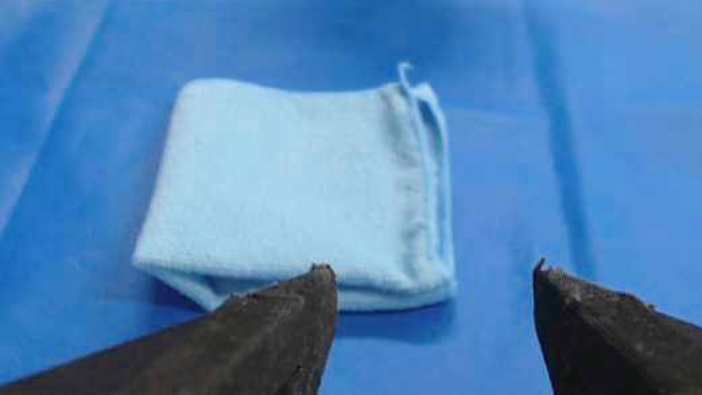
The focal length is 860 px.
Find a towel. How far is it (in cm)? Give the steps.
Position in the image: (279, 182)
Opposite edges: (152, 198), (449, 183)
Size in pixels = √((449 − 152)² + (198 − 183)²) = 297 px
True size ≈ 14.7 cm
Depth = focal length × true size ÷ size in pixels = 860 × 14.7 ÷ 297 = 42.6 cm
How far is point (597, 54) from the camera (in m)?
0.539
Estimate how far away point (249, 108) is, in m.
0.452
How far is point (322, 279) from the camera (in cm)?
15.3
